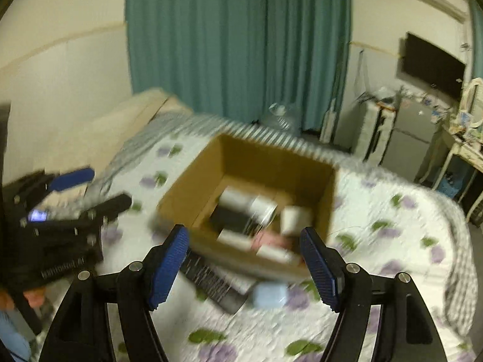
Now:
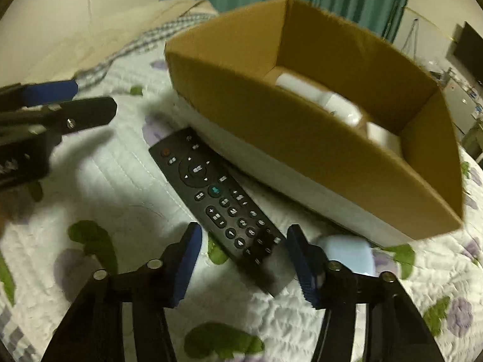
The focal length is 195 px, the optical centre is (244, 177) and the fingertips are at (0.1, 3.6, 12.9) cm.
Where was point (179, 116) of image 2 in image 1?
[168, 228]
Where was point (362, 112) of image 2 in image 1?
[280, 201]
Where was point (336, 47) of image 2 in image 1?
[257, 160]
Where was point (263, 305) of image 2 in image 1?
[227, 319]
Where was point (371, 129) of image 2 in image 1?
[284, 215]
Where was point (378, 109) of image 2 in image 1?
[297, 192]
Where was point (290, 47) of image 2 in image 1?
[230, 163]
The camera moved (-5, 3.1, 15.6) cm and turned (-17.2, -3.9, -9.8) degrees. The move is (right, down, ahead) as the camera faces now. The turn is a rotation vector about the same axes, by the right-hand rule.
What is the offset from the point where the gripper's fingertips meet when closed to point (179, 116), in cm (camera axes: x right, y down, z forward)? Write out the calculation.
Same point in image 1: (168, 228)
Lens distortion: too large to triangulate
Estimated depth ≈ 17.9 cm
Right of the camera ≈ -6.4 cm
Down from the camera ≈ -6.0 cm
Offset = (right, down, depth) - fingertips = (-6.4, -6.0, 17.9) - (0.1, 3.6, 12.9) = (-6.5, -9.6, 5.0) cm
Between the fingers? no
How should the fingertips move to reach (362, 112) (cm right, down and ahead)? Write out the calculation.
Same point in image 1: (280, 201)
Lens distortion: too large to triangulate
Estimated depth ≈ 21.8 cm
Right of the camera ≈ 15.9 cm
Down from the camera ≈ -8.7 cm
Offset = (right, down, depth) - fingertips = (15.9, -8.7, 21.8) - (0.1, 3.6, 12.9) = (15.8, -12.3, 8.9) cm
Between the fingers? no
